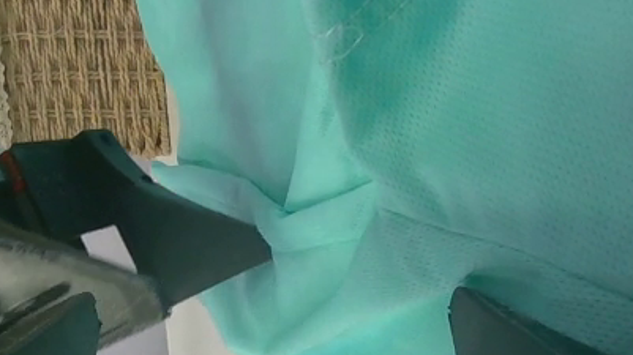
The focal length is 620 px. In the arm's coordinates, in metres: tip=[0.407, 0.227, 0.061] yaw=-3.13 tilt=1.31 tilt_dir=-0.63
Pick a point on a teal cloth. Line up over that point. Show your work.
Teal cloth: pixel (486, 67)
Spot straight below the gripper: (423, 286)
Error right in the picture ≈ 0.019 m
Error up in the picture ≈ 0.056 m
Picture right, in the arm's axes = (cos(yaw), sin(yaw)) = (cos(-3.13), sin(-3.13)) = (-1.000, -0.012)
Picture up, in the arm's axes = (-sin(yaw), cos(yaw)) = (0.012, -1.000)
Move = error right × picture right + error up × picture up = 0.019 × (-1.000, -0.012) + 0.056 × (0.012, -1.000) = (-0.018, -0.056) m
Target = tip + move = (0.407, 0.227) + (-0.018, -0.056) = (0.389, 0.171) m
Distance to move = √((-0.018)² + (-0.056)²) = 0.059 m
Lined up before the move (within 0.02 m)? 0.059 ≥ 0.02, so no
